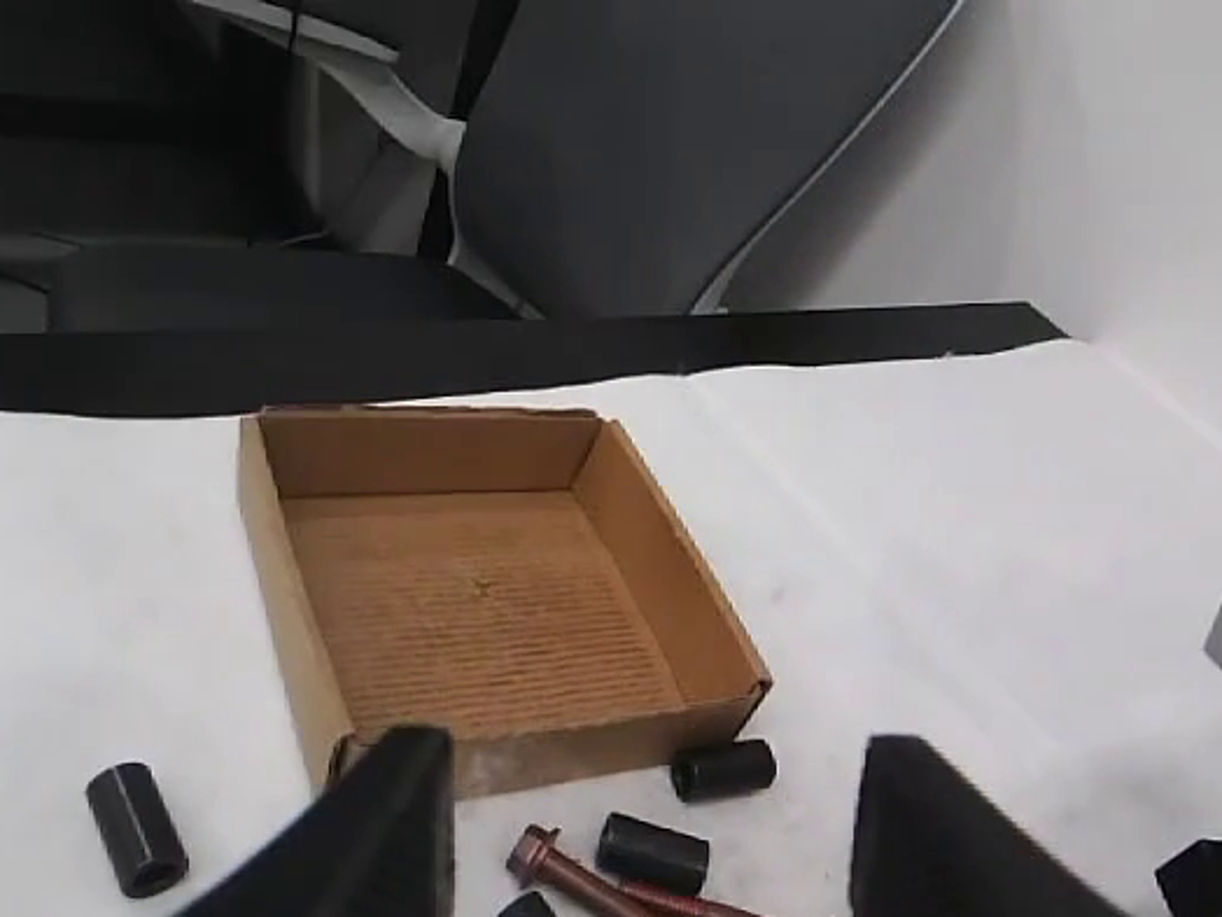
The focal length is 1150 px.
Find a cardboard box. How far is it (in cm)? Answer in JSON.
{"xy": [486, 572], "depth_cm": 45.5}
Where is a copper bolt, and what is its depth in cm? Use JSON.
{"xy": [532, 862], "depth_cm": 34.8}
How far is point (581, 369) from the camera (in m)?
0.604
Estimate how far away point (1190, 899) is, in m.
0.331
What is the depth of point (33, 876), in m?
0.308
